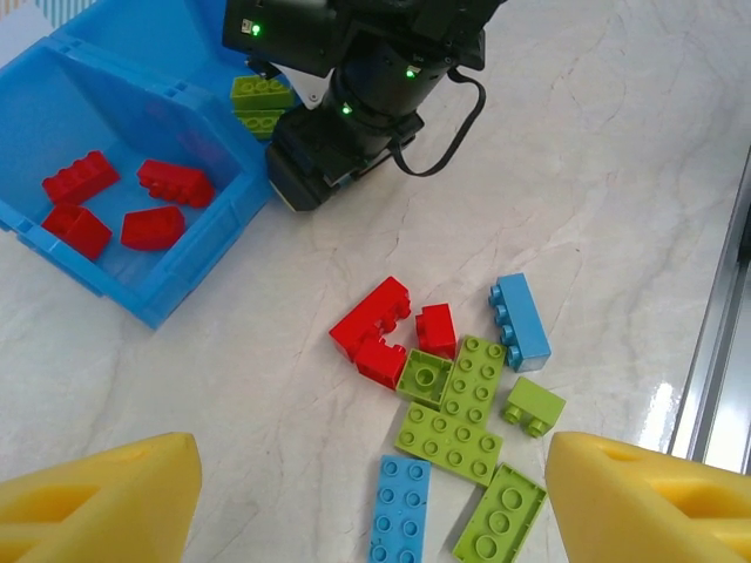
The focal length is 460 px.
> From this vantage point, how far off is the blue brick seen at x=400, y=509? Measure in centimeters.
Looks like 27.9 centimeters.
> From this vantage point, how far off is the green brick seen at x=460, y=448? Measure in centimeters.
Looks like 29.2 centimeters.
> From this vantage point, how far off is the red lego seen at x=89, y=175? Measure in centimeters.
Looks like 44.5 centimeters.
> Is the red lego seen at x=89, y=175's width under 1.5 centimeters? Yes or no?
no
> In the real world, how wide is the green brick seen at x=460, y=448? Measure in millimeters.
Something like 30 millimeters.
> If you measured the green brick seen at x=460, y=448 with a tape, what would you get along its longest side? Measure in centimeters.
That's around 6.3 centimeters.
